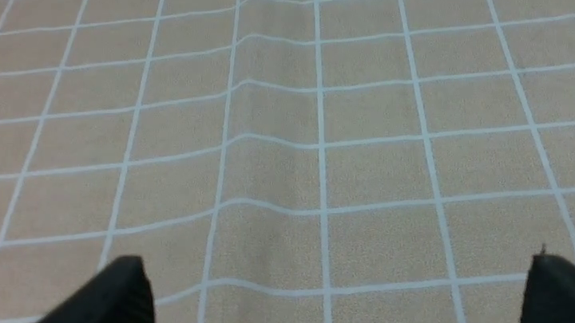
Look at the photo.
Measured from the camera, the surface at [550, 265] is 10.9 centimeters away.
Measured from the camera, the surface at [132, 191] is 32.3 centimeters away.
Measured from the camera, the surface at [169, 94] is 36.5 centimeters away.
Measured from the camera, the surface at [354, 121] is 33.5 centimeters away.
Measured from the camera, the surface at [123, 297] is 10.3 centimeters away.
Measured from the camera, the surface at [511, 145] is 31.0 centimeters away.
